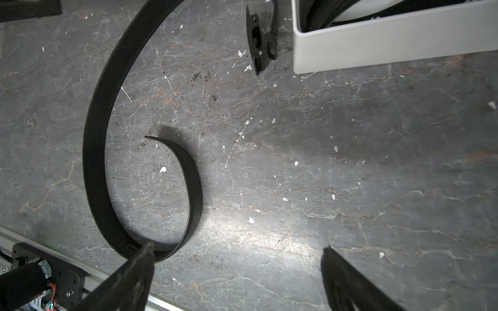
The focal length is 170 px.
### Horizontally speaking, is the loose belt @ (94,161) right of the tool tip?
nope

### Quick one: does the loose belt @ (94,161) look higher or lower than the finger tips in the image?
higher

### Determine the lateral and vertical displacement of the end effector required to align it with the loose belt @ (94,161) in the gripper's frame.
left: 264mm, down: 59mm

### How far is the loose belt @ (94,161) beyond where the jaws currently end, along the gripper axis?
~209mm

